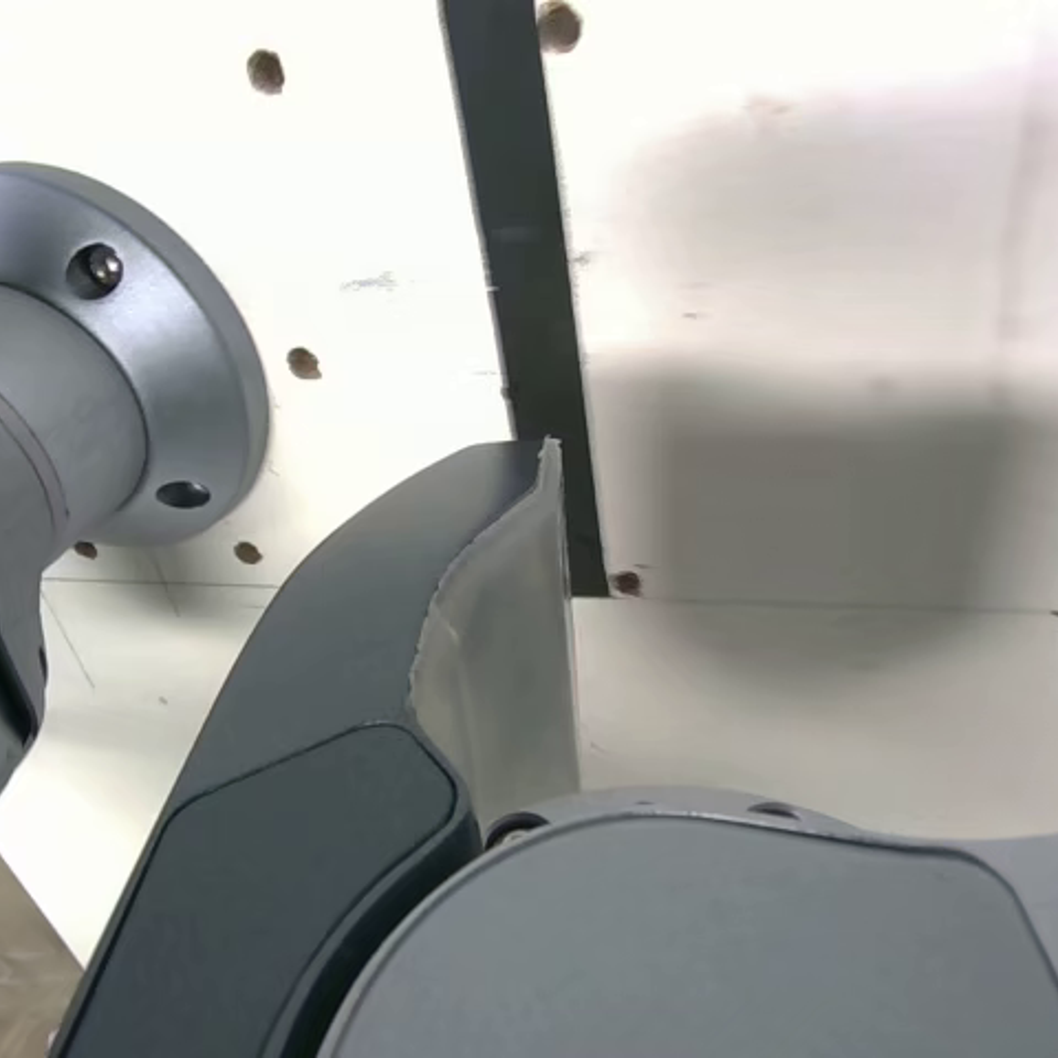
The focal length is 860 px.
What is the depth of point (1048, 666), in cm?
22.6
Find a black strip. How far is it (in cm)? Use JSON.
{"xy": [494, 49], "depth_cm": 17.1}
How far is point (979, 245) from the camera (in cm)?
17.3
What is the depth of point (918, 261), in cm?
17.7
